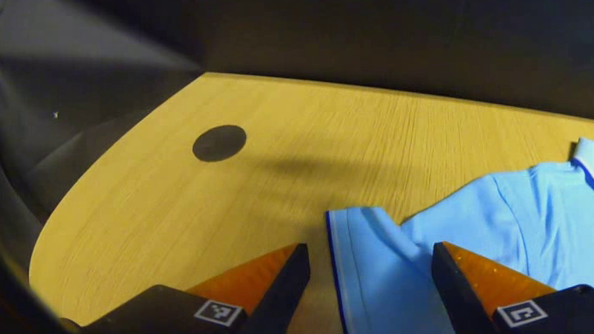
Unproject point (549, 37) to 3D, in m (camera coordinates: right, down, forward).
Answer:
(0.183, -0.107, 0.119)

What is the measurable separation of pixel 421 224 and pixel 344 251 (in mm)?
51

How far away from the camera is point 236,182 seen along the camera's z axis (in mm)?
213

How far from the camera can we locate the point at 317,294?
14.4cm

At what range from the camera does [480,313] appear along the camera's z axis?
0.07 metres

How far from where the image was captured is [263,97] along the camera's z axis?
0.944ft

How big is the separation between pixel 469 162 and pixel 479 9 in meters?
0.14

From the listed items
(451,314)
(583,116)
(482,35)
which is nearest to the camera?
(451,314)

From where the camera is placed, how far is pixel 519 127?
197 mm

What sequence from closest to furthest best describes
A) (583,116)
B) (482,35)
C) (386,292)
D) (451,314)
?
(451,314) → (386,292) → (482,35) → (583,116)

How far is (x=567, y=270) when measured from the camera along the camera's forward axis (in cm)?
9.7

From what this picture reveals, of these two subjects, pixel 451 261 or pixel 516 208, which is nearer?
pixel 451 261

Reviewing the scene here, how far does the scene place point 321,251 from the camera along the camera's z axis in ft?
0.54

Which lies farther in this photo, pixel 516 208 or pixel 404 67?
pixel 404 67

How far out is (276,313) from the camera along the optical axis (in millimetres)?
102

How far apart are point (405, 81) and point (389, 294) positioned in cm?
21.9

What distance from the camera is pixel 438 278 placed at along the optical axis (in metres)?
0.12

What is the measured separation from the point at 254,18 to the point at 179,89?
0.18 m

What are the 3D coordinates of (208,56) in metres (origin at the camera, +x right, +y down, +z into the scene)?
(-0.119, -0.144, 0.306)

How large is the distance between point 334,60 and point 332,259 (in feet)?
0.66

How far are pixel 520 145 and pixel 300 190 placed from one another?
0.630 feet

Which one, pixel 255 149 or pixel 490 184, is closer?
pixel 490 184

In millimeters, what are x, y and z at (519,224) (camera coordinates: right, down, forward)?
(136, 50, 132)
